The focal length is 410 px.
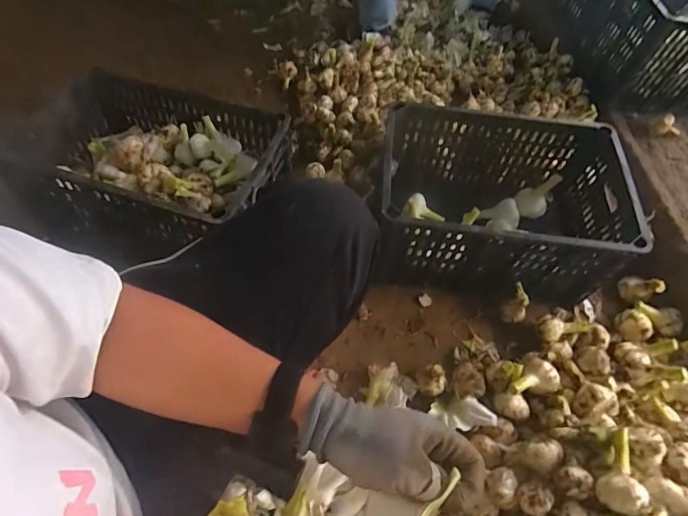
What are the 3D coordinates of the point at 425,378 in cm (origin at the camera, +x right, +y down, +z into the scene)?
(14.3, 21.1, 71.2)

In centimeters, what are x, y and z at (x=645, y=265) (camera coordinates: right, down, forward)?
(66.7, 1.7, 90.0)

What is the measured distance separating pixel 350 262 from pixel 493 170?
698mm

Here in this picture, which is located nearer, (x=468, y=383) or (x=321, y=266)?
(x=321, y=266)

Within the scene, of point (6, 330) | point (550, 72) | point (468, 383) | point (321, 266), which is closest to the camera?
point (6, 330)

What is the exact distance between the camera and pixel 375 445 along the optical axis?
29.0cm

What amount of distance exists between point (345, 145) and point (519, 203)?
455mm

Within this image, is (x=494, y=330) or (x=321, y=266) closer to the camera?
(x=321, y=266)

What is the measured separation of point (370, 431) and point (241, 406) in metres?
0.10

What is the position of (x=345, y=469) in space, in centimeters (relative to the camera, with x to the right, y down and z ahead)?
(0.1, 15.2, 29.2)

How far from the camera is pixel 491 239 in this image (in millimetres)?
696

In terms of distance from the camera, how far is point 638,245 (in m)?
0.67

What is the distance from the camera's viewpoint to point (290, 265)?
1.282 ft

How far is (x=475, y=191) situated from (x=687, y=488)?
693 mm

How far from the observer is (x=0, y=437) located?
167 mm

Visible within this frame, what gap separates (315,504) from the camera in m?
0.62

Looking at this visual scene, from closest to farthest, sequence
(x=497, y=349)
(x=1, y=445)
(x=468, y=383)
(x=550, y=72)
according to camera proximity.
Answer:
(x=1, y=445) < (x=468, y=383) < (x=497, y=349) < (x=550, y=72)

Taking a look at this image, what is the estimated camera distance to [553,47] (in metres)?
1.35

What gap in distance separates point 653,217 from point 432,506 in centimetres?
90.5

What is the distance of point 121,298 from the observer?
12.57 inches

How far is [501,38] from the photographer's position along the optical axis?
1533 millimetres

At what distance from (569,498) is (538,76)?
1119 mm

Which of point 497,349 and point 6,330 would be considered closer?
point 6,330
